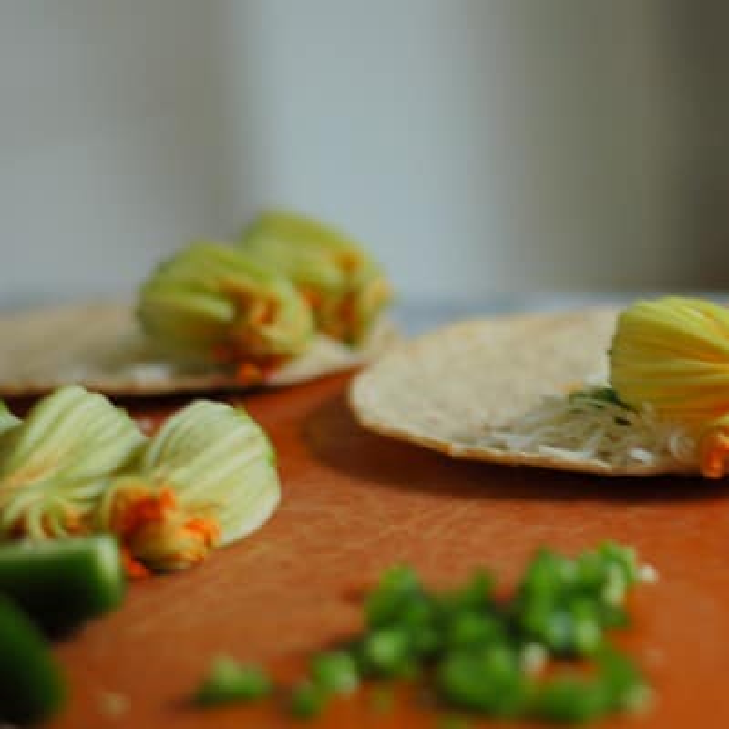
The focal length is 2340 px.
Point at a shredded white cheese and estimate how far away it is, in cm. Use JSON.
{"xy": [651, 434], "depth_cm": 54.4}
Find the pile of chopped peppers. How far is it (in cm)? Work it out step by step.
Position in the image: (480, 646)
Opposite edges: (199, 689), (626, 624)
Apparent size = √((626 - 199)² + (689 - 624)²) = 432 px
Real size ≈ 8.3 cm
Distance = focal length · real size / apparent size = 2340 · 8.3 / 432 = 45.0 cm
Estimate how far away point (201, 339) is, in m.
0.639
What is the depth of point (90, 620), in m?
0.479
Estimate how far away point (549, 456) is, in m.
0.543
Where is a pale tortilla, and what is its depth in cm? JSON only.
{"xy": [518, 379], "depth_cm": 62.4}
